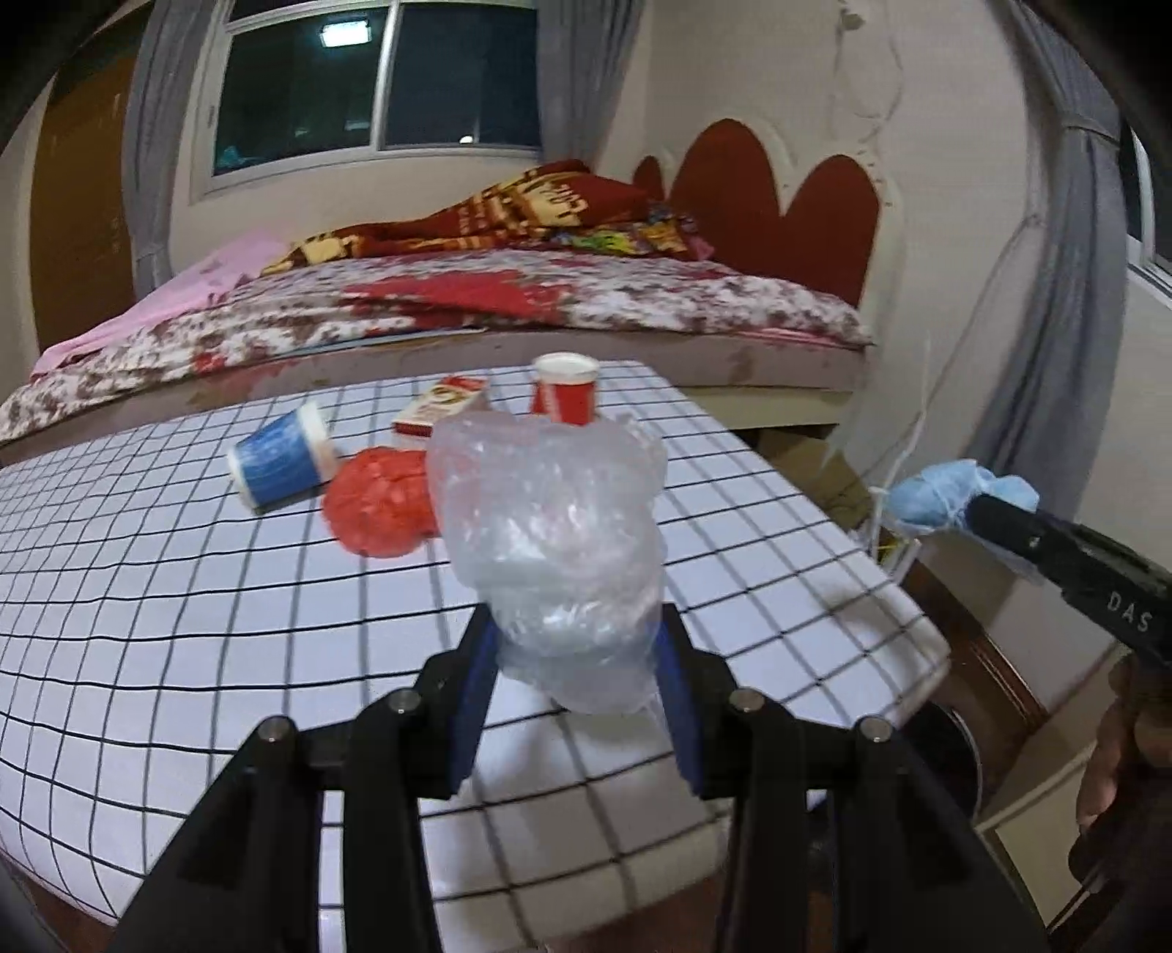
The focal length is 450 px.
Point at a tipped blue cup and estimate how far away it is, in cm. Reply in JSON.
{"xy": [283, 459], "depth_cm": 27.7}
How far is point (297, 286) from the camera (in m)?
0.644
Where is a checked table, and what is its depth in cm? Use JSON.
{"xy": [220, 624], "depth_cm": 20.5}
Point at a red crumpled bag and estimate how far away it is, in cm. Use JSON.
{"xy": [381, 506], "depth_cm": 26.6}
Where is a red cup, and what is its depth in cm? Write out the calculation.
Position in the image: (562, 389)
Endpoints: (534, 386), (595, 390)
Span in the image = √((595 − 534)² + (390 − 386)²) = 61 px
Physical span ≈ 4.7 cm
Distance from the camera = focal length × physical span / span in the image = 450 × 4.7 / 61 = 34.7 cm
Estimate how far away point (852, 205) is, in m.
0.782
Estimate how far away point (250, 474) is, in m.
0.265
